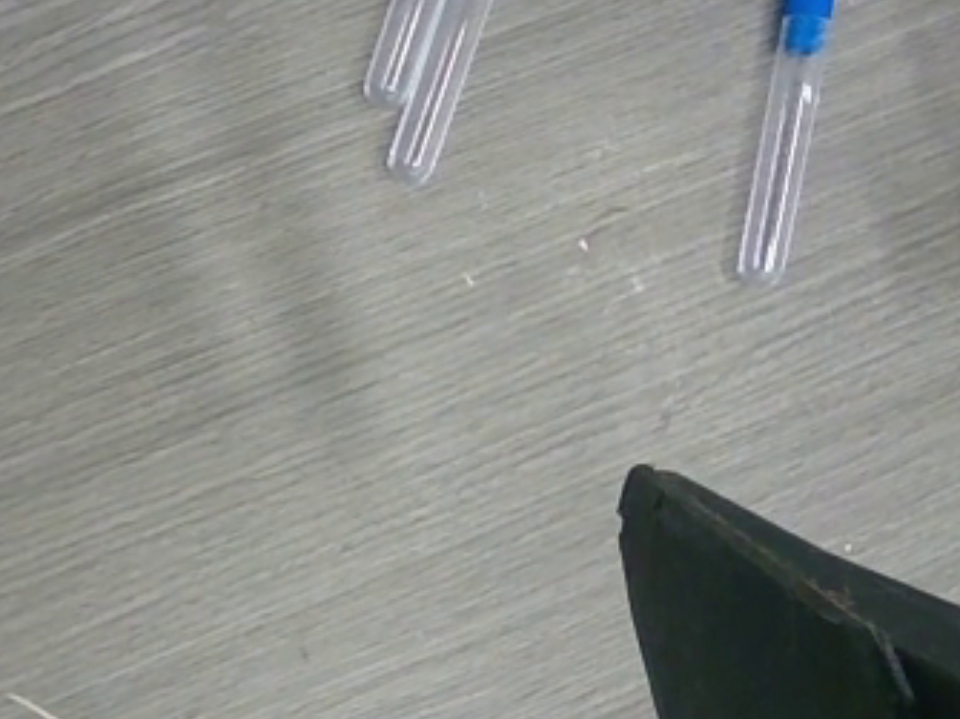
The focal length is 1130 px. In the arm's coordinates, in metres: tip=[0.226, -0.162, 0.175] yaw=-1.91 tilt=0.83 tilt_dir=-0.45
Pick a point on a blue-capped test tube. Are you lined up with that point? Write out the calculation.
Blue-capped test tube: at (411, 18)
Where the gripper would land, going straight down: (232, 390)
Gap right in the image ~ 0.048 m
Gap up in the image ~ 0.101 m
Image right, in the arm's axes = (cos(yaw), sin(yaw)) = (cos(-1.91), sin(-1.91)) = (-0.333, -0.943)
Image up, in the arm's axes = (-sin(yaw), cos(yaw)) = (0.943, -0.333)
Move = gap right * image right + gap up * image up = 0.048 * (-0.333, -0.943) + 0.101 * (0.943, -0.333) = (0.079, -0.079) m
New position = tip + move = (0.226, -0.162) + (0.079, -0.079) = (0.305, -0.241) m
Length of the move = sqrt(0.079**2 + (-0.079)**2) = 0.112 m
Lined up (within 0.02 m)? 0.112 >= 0.02, so no
